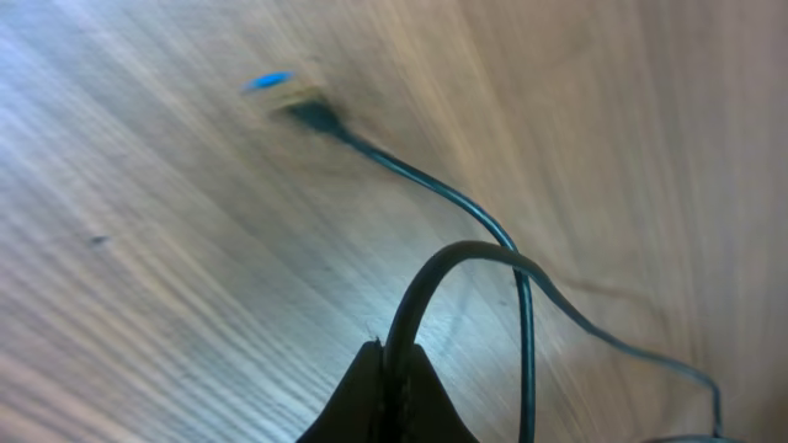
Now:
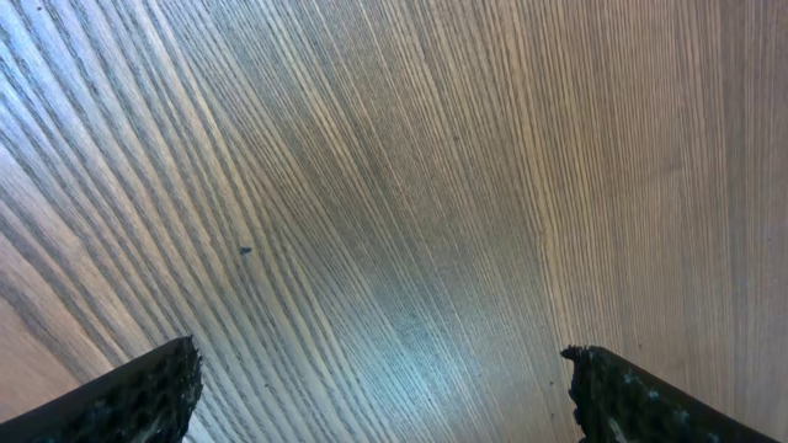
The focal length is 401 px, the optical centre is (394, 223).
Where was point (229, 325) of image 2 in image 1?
[117, 324]
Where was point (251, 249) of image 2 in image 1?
[108, 236]
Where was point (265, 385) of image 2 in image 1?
[185, 375]
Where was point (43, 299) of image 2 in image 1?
out of view
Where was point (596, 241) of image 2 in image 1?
[515, 146]
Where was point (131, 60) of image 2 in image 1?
out of view
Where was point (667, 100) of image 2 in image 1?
out of view
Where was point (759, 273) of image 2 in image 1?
[697, 146]
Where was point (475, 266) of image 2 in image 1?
[383, 200]
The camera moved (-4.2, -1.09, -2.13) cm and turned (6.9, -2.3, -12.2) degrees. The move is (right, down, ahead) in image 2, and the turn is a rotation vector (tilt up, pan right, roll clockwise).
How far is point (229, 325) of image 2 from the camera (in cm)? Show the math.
Match in image 1: (117, 324)
Lens distortion: small
Corrected for the turn = (117, 324) rotated by (-6.9, 2.3, 12.2) degrees = (113, 313)
Parallax in x = 113 - 229 = -116 px
Pixels from centre = 113 - 394 = -281 px
Depth = (focal length × move right - pixels from centre × move ahead) / parallax = (401 × (-4.2) - (-281) × (-2.13)) / (-116) = (-1684.2 - 598.53) / (-116) = -2282.73 / (-116) = 19.7 cm
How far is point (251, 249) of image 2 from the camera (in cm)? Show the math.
Match in image 1: (108, 236)
Lens distortion: small
Corrected for the turn = (108, 236) rotated by (-6.9, 2.3, 12.2) degrees = (130, 225)
Parallax in x = 130 - 251 = -121 px
Pixels from centre = 130 - 394 = -264 px
Depth = (focal length × move right - pixels from centre × move ahead) / parallax = (401 × (-4.2) - (-264) × (-2.13)) / (-121) = (-1684.2 - 562.32) / (-121) = -2246.52 / (-121) = 18.6 cm
